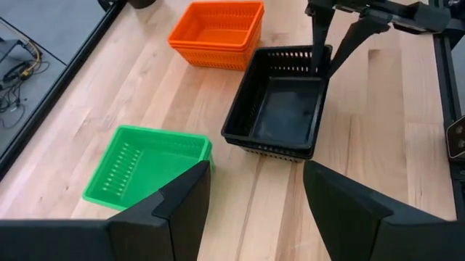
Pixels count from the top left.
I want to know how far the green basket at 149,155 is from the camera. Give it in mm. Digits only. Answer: 387
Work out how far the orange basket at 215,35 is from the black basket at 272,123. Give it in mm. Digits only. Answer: 248
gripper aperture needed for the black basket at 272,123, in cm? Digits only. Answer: 11.6
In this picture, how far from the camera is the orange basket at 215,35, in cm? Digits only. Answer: 49.3
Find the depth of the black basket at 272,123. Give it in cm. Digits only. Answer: 37.0
